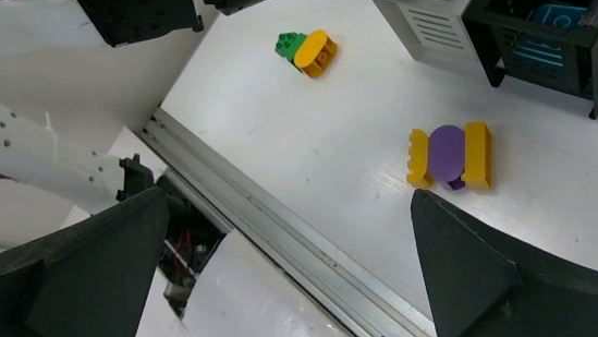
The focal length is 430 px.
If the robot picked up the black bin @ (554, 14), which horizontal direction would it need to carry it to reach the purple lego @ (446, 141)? left
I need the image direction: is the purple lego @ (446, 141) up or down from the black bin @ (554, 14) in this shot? down
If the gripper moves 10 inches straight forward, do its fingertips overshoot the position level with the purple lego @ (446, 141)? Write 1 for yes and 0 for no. 1
